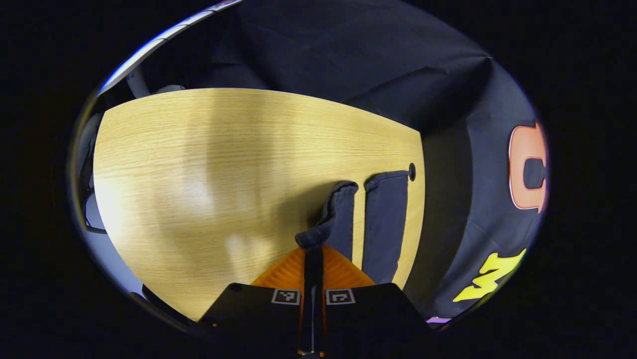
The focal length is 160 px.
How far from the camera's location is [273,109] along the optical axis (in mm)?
166

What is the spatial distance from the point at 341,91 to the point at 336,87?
30 millimetres

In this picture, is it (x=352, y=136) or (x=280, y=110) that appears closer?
(x=280, y=110)

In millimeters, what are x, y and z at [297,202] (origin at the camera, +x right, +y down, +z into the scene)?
(-24, 26, 192)

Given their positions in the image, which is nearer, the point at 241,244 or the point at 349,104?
the point at 241,244

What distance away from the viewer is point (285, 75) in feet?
1.701

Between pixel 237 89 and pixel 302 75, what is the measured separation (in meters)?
0.525

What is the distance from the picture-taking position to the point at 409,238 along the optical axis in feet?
1.396

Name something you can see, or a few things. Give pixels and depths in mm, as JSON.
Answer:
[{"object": "light wooden table", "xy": [199, 164], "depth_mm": 125}]

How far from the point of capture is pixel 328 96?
1.919 feet

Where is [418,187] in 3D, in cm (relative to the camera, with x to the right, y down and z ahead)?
(31.8, 1.4, 42.9)

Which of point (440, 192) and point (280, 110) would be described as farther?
point (440, 192)

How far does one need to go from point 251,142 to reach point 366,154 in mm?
191

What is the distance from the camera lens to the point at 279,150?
17.5 centimetres

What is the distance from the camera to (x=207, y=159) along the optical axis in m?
0.129

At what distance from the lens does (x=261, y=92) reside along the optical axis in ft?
0.501

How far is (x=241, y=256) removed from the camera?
15.1 centimetres

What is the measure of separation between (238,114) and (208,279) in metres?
0.222
